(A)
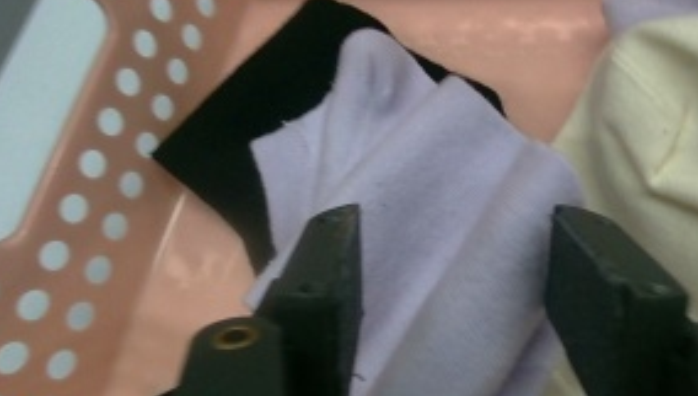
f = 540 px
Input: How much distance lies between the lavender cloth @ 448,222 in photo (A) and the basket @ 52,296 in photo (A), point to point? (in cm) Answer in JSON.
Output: {"estimate_cm": 12}
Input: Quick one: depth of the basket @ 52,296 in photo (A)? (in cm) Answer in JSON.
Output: {"estimate_cm": 17}
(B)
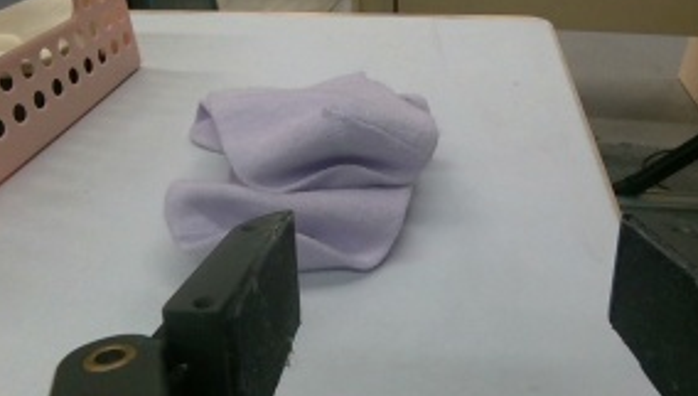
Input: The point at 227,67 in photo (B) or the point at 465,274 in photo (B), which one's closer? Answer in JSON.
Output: {"estimate": "point at 465,274 in photo (B)"}
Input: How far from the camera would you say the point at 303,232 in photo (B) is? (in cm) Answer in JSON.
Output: {"estimate_cm": 19}
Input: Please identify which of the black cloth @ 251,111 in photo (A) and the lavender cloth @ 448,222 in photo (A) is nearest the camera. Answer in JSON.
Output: {"estimate": "lavender cloth"}
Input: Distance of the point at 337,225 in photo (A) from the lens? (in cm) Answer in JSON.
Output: {"estimate_cm": 10}
